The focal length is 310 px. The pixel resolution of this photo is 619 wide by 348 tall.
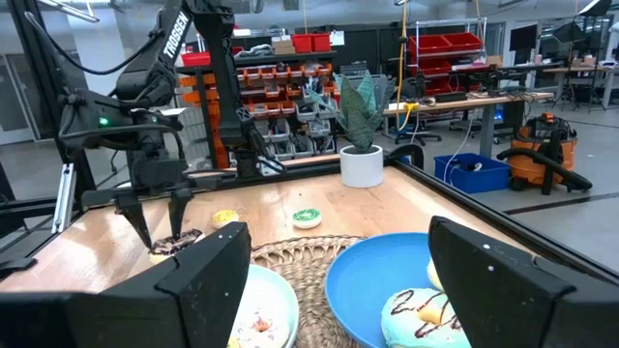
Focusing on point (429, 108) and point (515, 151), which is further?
point (515, 151)

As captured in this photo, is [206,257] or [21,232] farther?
[21,232]

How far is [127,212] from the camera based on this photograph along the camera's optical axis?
0.43 m

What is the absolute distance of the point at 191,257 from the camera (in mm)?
73

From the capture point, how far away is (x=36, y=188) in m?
2.80

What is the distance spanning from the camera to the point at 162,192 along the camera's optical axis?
1.565ft

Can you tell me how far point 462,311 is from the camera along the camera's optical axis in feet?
0.29

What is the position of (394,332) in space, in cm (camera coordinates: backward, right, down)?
(-25.3, 6.7, 12.7)

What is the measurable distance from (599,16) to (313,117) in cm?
432.1

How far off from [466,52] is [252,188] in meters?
3.65

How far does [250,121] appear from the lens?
2.307 ft

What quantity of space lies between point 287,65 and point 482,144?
200.0 cm

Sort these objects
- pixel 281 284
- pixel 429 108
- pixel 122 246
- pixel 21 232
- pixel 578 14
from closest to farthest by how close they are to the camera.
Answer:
pixel 281 284, pixel 122 246, pixel 21 232, pixel 429 108, pixel 578 14

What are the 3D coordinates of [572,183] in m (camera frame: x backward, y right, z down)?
(-2.478, 2.084, 0.057)

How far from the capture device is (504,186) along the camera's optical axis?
267.9 cm

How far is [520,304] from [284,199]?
22.93 inches

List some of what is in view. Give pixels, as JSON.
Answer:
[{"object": "yellow donut", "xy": [224, 217]}]

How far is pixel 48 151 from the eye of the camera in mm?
4045
